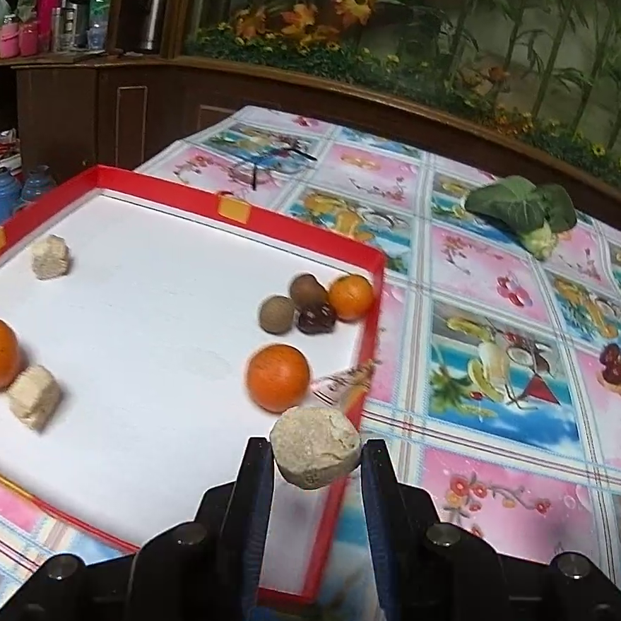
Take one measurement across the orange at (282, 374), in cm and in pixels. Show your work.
Physical size ≈ 3.2 cm
Endpoints: (249, 391), (307, 362)
Apparent size = √((307 − 249)² + (391 − 362)²) = 65 px
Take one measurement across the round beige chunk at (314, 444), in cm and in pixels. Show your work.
Physical size ≈ 2.4 cm
Endpoints: (295, 407), (334, 480)
Apparent size = √((334 − 295)² + (480 − 407)²) = 83 px
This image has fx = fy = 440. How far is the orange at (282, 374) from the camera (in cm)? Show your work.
Depth = focal length × physical size / apparent size = 440 × 3.2 / 65 = 21.7 cm
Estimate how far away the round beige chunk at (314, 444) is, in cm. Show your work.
Depth = focal length × physical size / apparent size = 440 × 2.4 / 83 = 12.7 cm
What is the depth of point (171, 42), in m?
1.124
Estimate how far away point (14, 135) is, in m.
1.371
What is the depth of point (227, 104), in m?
1.228
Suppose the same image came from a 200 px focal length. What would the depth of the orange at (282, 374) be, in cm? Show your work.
Depth = focal length × physical size / apparent size = 200 × 3.2 / 65 = 9.8 cm
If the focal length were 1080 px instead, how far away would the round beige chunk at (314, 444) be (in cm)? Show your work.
Depth = focal length × physical size / apparent size = 1080 × 2.4 / 83 = 31.2 cm
